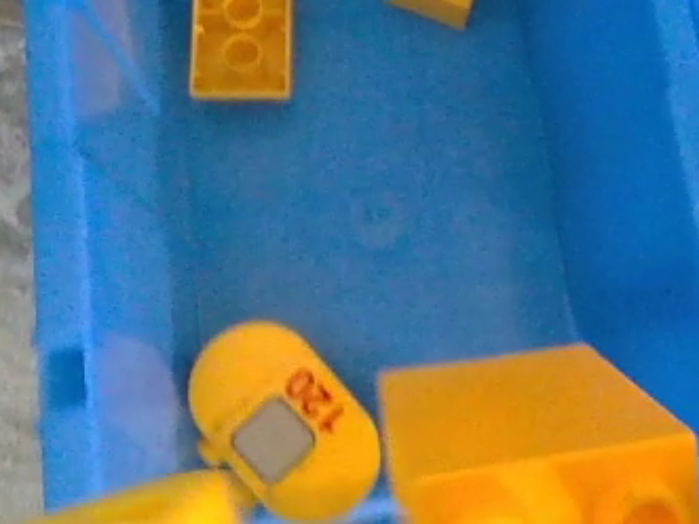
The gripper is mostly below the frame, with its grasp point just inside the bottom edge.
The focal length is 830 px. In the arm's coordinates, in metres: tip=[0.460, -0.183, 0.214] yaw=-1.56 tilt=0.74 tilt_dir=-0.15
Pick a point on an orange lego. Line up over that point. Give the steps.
Orange lego: at (550, 522)
Spot straight below the gripper: (476, 516)
Offset right in the image ≈ 0.007 m
Offset up in the image ≈ -0.001 m
Image right, in the arm's axes = (cos(yaw), sin(yaw)) = (cos(-1.56), sin(-1.56)) = (0.011, -1.000)
Image up, in the arm's axes = (-sin(yaw), cos(yaw)) = (1.000, 0.011)
Move = offset right · image right + offset up · image up = 0.007 · (0.011, -1.000) + (-0.001) · (1.000, 0.011) = (-0.001, -0.007) m
Target = tip + move = (0.460, -0.183) + (-0.001, -0.007) = (0.459, -0.190) m
Length of the move = √((-0.001)² + (-0.007)²) = 0.007 m
Lined up before the move (within 0.02 m)? 0.007 < 0.02, so yes
